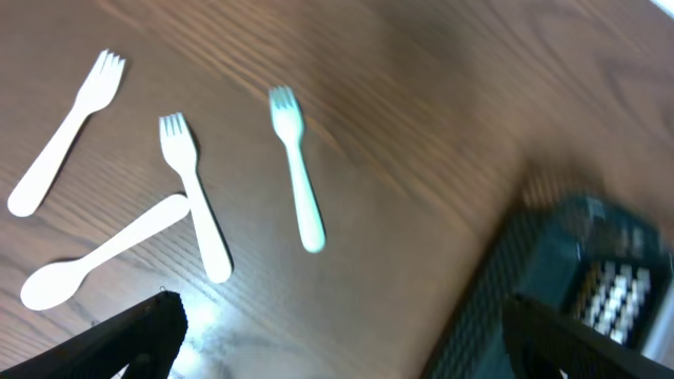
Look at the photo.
Q1. Turned upside down by a half turn, would the image show the white handle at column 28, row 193 in its left half?
[A] yes
[B] no
A1. B

Q2. For someone facing the lens head-on, which arm, right or left, would have to reach across their body to touch the white handle?
[A] right
[B] left
A2. B

